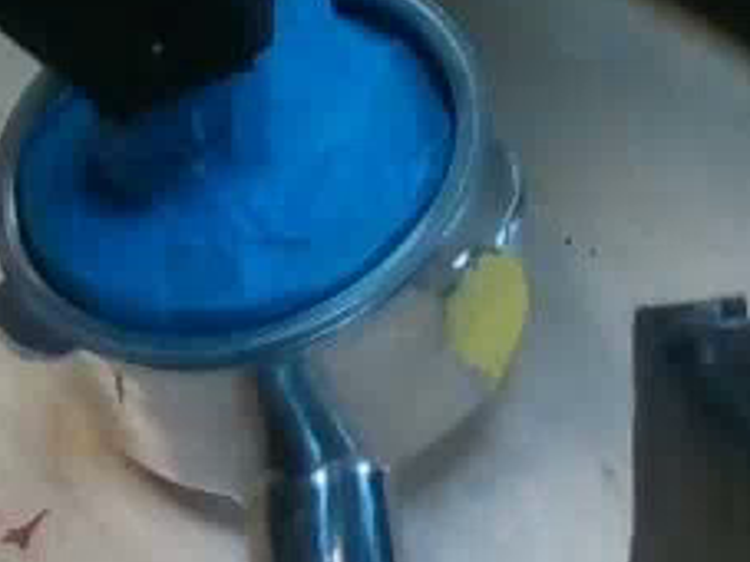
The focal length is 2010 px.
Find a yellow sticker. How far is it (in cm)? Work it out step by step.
Pixel: (490, 305)
Opposite edges: (463, 361), (514, 260)
Size in the image = √((514 - 463)² + (361 - 260)²) = 113 px
Physical size ≈ 1.3 cm
Distance from the camera = focal length × physical size / size in the image = 2010 × 1.3 / 113 = 23.1 cm
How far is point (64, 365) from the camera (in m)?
0.258
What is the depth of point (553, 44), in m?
0.292
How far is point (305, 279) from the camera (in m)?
0.212
